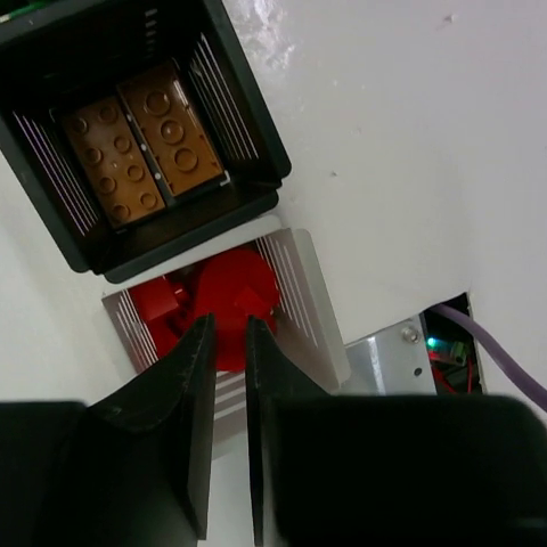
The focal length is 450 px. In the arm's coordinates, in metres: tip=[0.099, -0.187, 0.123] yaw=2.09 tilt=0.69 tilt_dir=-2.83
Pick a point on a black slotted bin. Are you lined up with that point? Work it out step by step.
Black slotted bin: pixel (64, 65)
Where the gripper would land if lowered straight down: (214, 284)
Error right in the picture ≈ -0.057 m
Error up in the picture ≈ 0.092 m
Picture right, in the arm's axes = (cos(yaw), sin(yaw)) = (cos(2.09), sin(2.09)) = (-0.496, 0.868)
Picture up, in the arm's axes = (-sin(yaw), cos(yaw)) = (-0.868, -0.496)
Move = error right * picture right + error up * picture up = -0.057 * (-0.496, 0.868) + 0.092 * (-0.868, -0.496) = (-0.052, -0.095) m
Target = tip + move = (0.099, -0.187) + (-0.052, -0.095) = (0.047, -0.282) m
Distance to move = sqrt((-0.052)^2 + (-0.095)^2) = 0.108 m
Lined up (within 0.02 m)? 0.108 >= 0.02, so no
